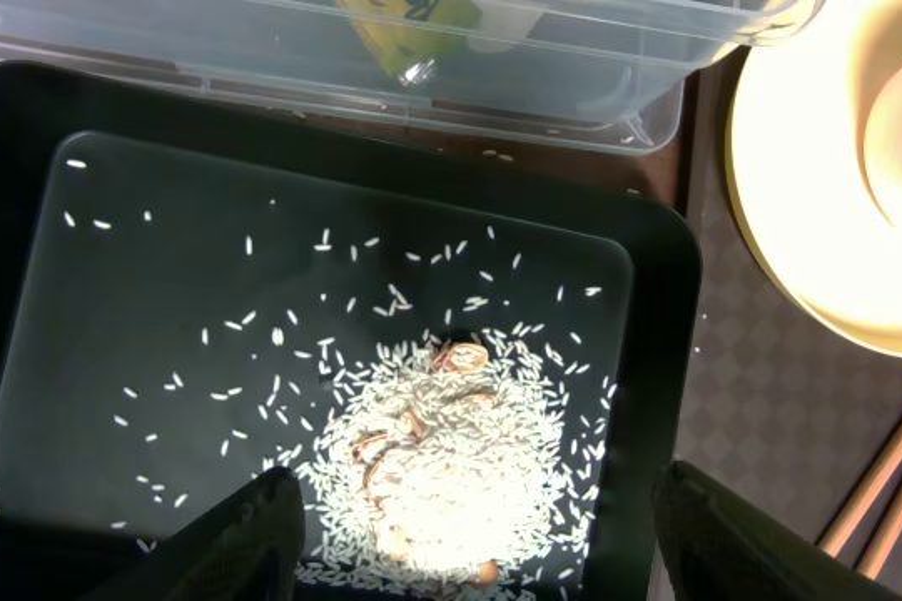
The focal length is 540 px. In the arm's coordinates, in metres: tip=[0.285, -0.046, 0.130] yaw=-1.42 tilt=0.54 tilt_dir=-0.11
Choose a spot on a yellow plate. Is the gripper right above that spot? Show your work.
Yellow plate: at (901, 291)
Going straight down, the gripper lands at: (423, 401)
Gap right in the image ~ 0.230 m
Gap up in the image ~ 0.051 m
Image right, in the arm's axes = (cos(yaw), sin(yaw)) = (cos(-1.42), sin(-1.42)) = (0.150, -0.989)
Image up, in the arm's axes = (-sin(yaw), cos(yaw)) = (0.989, 0.150)
Move = gap right * image right + gap up * image up = 0.230 * (0.150, -0.989) + 0.051 * (0.989, 0.150) = (0.085, -0.220) m
Goal = tip + move = (0.285, -0.046) + (0.085, -0.220) = (0.370, -0.266) m
Length of the move = sqrt(0.085**2 + (-0.220)**2) = 0.236 m
Lined up (within 0.02 m)? 0.236 >= 0.02, so no
